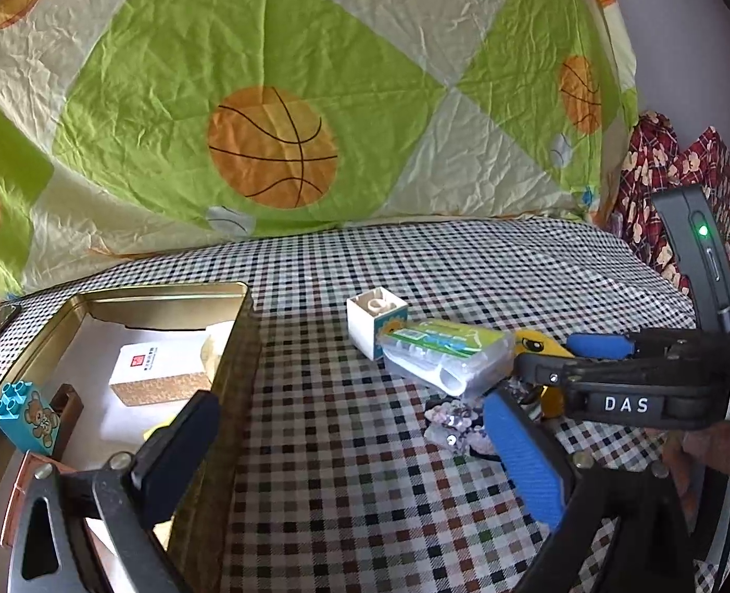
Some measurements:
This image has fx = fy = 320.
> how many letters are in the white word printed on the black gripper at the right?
three letters
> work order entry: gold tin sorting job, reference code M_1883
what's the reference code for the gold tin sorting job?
the reference code is M_1883.
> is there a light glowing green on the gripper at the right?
yes, there's a small green light lit on it.
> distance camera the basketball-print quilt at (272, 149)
337 mm
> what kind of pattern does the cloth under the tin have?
it has a small checked pattern in dark and light colours.
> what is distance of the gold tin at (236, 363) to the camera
176 mm
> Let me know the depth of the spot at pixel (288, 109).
318 mm
